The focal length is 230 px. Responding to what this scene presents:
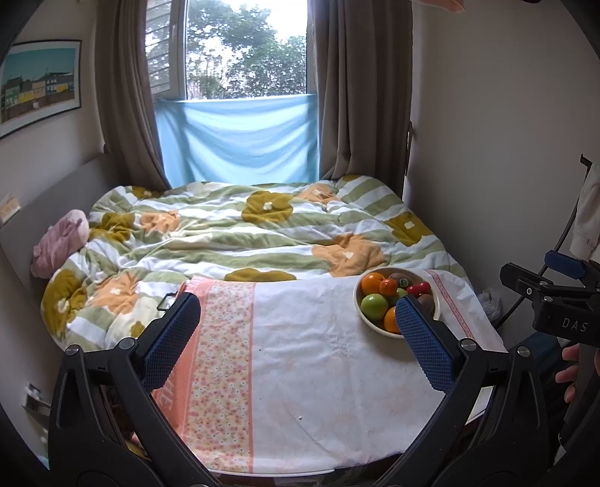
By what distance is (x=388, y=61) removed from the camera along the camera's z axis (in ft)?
3.511

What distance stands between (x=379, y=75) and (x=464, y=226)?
1.011m

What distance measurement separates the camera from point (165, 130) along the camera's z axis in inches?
53.13

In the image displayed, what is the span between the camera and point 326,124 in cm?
127.7

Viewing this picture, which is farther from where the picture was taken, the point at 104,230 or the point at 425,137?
the point at 425,137

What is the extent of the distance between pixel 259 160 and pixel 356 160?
26.56 inches

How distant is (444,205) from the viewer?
3.645 feet

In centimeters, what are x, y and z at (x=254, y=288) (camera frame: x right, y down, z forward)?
(-10.3, 13.8, 51.2)

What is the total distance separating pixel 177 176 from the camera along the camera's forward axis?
1536 mm

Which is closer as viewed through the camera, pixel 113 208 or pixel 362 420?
pixel 362 420

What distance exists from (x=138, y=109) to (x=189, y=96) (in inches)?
14.98

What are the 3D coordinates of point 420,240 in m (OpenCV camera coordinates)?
(0.524, 0.050, 0.905)

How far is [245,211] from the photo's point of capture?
1118 millimetres

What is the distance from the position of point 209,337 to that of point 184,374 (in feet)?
0.317

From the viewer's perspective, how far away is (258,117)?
1426 millimetres

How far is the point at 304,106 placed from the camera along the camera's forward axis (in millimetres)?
1406

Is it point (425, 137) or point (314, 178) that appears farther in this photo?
point (314, 178)

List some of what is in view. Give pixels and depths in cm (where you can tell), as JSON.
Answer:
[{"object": "blue sheet", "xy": [240, 142], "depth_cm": 149.4}, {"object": "table", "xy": [338, 375], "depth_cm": 33.5}, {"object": "flowered quilt", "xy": [233, 232], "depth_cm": 96.8}, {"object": "pink plush", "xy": [62, 244]}, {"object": "bowl", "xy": [369, 324], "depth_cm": 38.8}]
